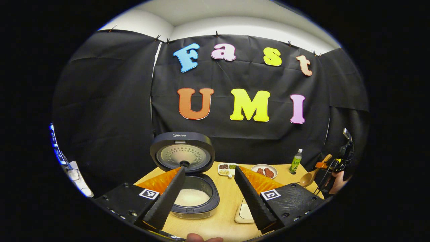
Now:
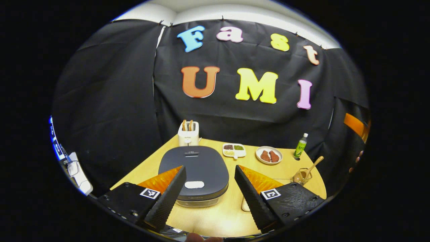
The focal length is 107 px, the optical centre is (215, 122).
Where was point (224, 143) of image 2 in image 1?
[219, 163]
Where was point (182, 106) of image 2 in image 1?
[179, 127]
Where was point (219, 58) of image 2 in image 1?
[214, 79]
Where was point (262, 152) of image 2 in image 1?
[257, 169]
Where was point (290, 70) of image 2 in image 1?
[282, 85]
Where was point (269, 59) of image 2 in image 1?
[262, 76]
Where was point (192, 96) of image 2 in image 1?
[188, 118]
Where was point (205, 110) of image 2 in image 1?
[201, 132]
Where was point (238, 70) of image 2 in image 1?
[232, 91]
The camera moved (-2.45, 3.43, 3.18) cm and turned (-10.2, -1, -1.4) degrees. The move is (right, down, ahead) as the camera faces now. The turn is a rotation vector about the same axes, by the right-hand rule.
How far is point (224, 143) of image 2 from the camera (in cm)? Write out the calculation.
Same point in image 1: (219, 163)
Lens distortion: too large to triangulate
Depth by eye ≈ 80.4 cm
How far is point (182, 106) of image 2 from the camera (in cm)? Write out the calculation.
Same point in image 1: (179, 127)
Lens distortion: small
Without the rotation = (179, 127) rotated by (10.2, 1, 1.4) degrees = (181, 107)
Shift in x = 181 - 182 = -1 px, too small to triangulate
Depth by eye ≈ 90.4 cm
